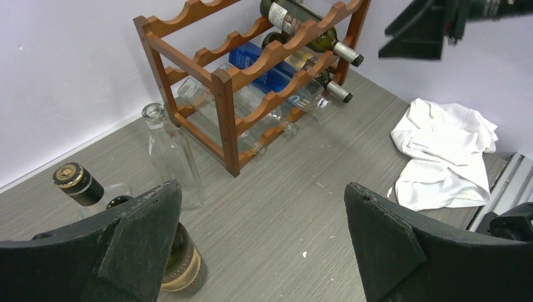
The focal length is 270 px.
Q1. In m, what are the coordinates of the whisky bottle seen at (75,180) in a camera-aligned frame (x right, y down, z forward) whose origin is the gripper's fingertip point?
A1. -0.188, 0.010, 0.118

